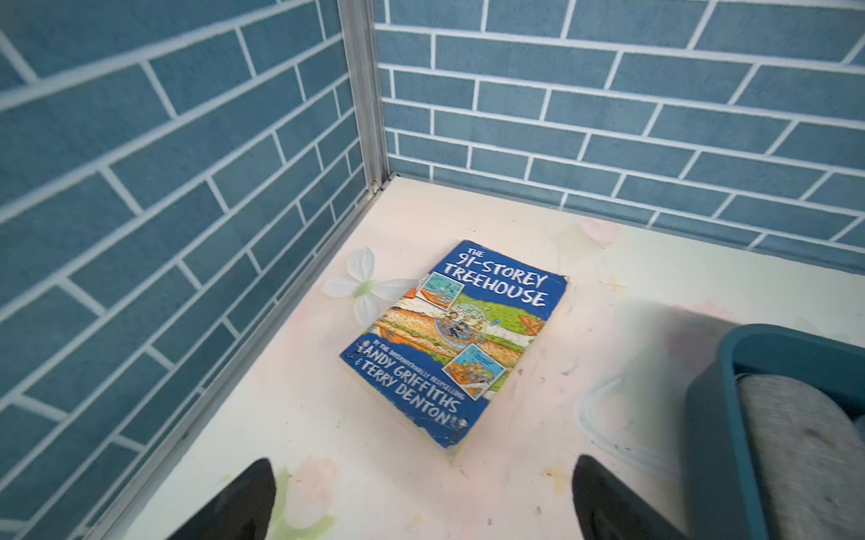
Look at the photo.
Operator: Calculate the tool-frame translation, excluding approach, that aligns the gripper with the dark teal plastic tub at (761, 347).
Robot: 260 mm to the right and 55 mm down
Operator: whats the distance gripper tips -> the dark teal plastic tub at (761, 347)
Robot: 294 mm
